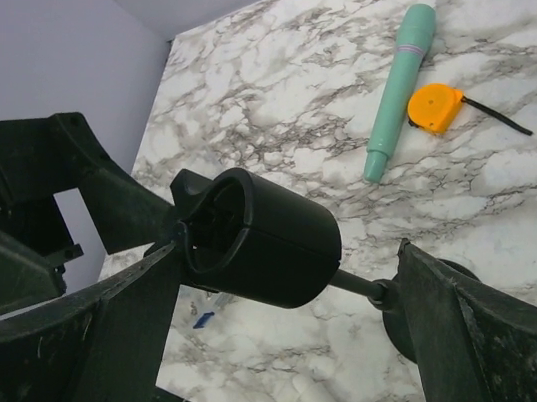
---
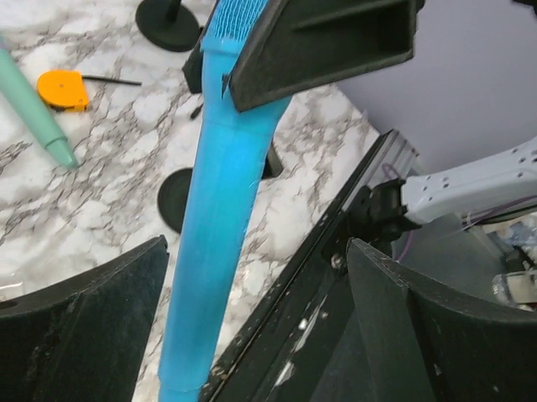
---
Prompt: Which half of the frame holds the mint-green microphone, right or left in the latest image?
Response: Left.

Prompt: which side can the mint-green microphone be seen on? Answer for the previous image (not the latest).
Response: Right.

